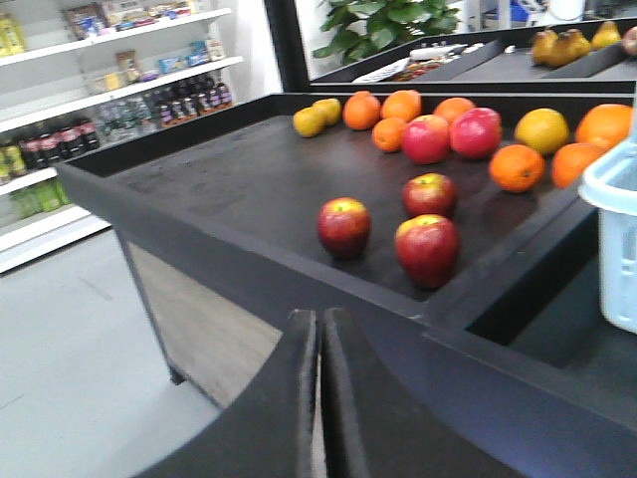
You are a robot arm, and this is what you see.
dist the surface at x=162, y=410 to the surface at x=176, y=385?
Options: 21 cm | 10 cm

10 cm

Let me know the depth of the surface at x=162, y=410.
Options: 147 cm | 85 cm | 256 cm | 49 cm

147 cm

Length of the straight line joining the surface at x=479, y=139 and the surface at x=285, y=173?
Options: 41 cm | 59 cm

41 cm

